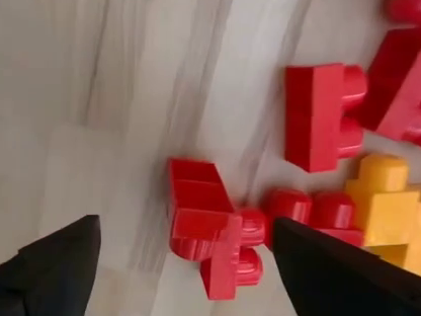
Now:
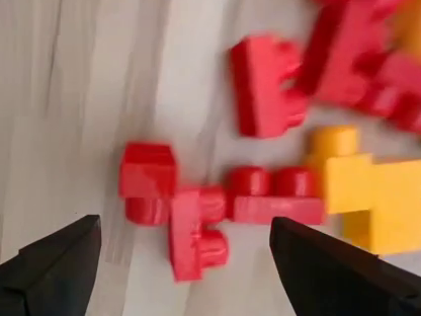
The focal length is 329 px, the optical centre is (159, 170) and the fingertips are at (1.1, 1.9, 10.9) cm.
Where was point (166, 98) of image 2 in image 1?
[213, 115]
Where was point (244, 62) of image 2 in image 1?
[305, 93]
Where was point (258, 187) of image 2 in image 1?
[300, 217]
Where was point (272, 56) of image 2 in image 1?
[335, 88]
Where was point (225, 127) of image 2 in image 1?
[271, 145]
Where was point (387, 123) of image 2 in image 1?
out of view
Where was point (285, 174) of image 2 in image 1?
[329, 204]
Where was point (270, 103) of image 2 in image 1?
[326, 137]
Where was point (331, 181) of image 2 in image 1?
[374, 216]
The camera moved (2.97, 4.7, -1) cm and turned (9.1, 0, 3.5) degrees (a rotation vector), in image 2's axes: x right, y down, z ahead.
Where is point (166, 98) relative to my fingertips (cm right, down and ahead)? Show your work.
Match in image 1: (213, 115)
Lens distortion: small
Corrected for the turn = (213, 115) rotated by (-9.1, 0, -3.5) degrees = (210, 165)
Disparity in y = 165 - 98 = 67 px
Pixels from centre = 165 - 170 = -5 px
Depth = (focal length × move down - pixels from centre × move ahead) / disparity = (329 × 4.7 - (-5) × (-1)) / 67 = (1546.3 - 5) / 67 = 1541.3 / 67 = 23.0 cm
Right of the camera = (x - centre x) × depth / focal length = (166 - 159) × 23.0 / 329 = 0.5 cm
Down from the camera = (y - centre y) × depth / focal length = (98 - 170) × 23.0 / 329 = -5.0 cm
Offset = (right, down, depth) - fingertips = (0.5, -5.0, 23.0) - (1.1, 1.9, 10.9) = (-0.6, -6.9, 12.1) cm
Is that point where the fingertips would close? no
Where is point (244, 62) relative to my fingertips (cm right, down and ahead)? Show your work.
Match in image 1: (305, 93)
Lens distortion: small
Corrected for the turn = (305, 93) rotated by (-9.1, 0, -3.5) degrees = (298, 138)
Disparity in y = 138 - 62 = 76 px
Pixels from centre = 138 - 170 = -32 px
Depth = (focal length × move down - pixels from centre × move ahead) / disparity = (329 × 4.7 - (-32) × (-1)) / 76 = (1546.3 - 32) / 76 = 1514.3 / 76 = 19.9 cm
Right of the camera = (x - centre x) × depth / focal length = (244 - 159) × 19.9 / 329 = 5.1 cm
Down from the camera = (y - centre y) × depth / focal length = (62 - 170) × 19.9 / 329 = -6.5 cm
Offset = (right, down, depth) - fingertips = (5.1, -6.5, 19.9) - (1.1, 1.9, 10.9) = (4.0, -8.4, 9.0) cm
Is that point where the fingertips would close? no
